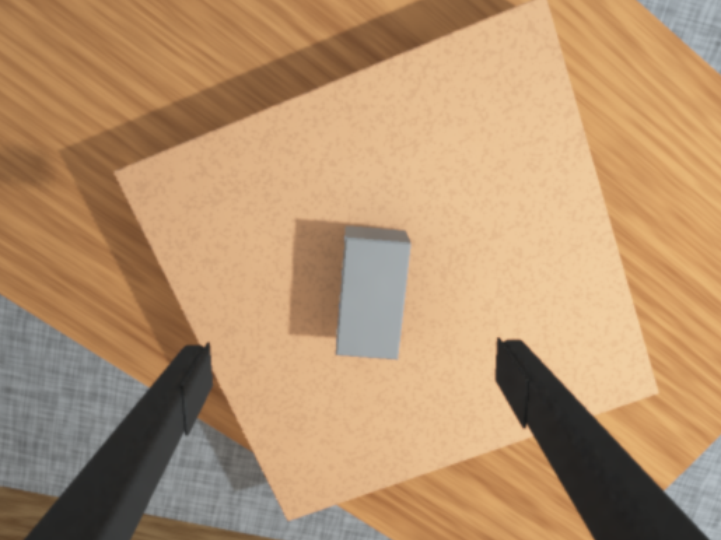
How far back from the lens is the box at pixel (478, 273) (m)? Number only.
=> 0.307
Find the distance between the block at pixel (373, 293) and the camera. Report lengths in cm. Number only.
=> 27.8
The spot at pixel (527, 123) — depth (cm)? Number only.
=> 28.5
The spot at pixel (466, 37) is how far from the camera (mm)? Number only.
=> 274
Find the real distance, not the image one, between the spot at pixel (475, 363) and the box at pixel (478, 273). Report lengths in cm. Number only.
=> 5.2
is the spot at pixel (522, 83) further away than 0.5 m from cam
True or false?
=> False.
